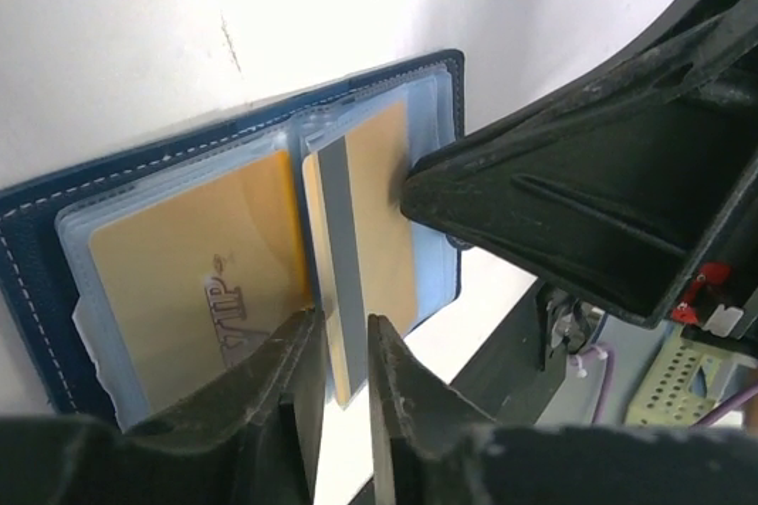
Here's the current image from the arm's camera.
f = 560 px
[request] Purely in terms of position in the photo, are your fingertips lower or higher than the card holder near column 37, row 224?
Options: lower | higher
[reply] lower
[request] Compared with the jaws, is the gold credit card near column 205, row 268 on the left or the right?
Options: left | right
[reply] left
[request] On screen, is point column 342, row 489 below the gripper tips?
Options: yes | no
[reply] yes
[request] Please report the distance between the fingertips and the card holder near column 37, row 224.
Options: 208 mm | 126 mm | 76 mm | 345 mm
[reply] 76 mm
